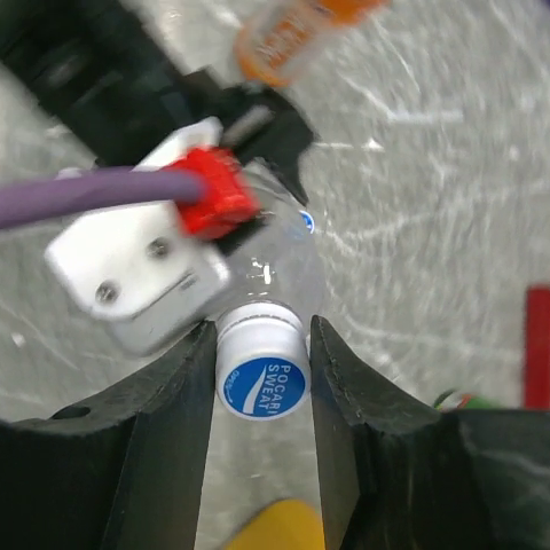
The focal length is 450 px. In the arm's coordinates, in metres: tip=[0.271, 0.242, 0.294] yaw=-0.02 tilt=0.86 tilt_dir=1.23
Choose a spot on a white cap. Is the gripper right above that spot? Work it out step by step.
White cap: at (262, 363)
Where the gripper would land: (261, 328)
Error right in the image ≈ -0.006 m
Error up in the image ≈ -0.006 m
Image right, in the arm's axes = (cos(yaw), sin(yaw)) = (cos(-0.02), sin(-0.02)) = (1.000, -0.020)
Image up, in the arm's axes = (-sin(yaw), cos(yaw)) = (0.020, 1.000)
Move = error right * image right + error up * image up = -0.006 * (1.000, -0.020) + (-0.006) * (0.020, 1.000) = (-0.006, -0.006) m
Target = tip + move = (0.271, 0.242) + (-0.006, -0.006) = (0.265, 0.236) m
Distance to move = sqrt((-0.006)^2 + (-0.006)^2) = 0.008 m
Lined up (within 0.02 m)? 0.008 < 0.02, so yes
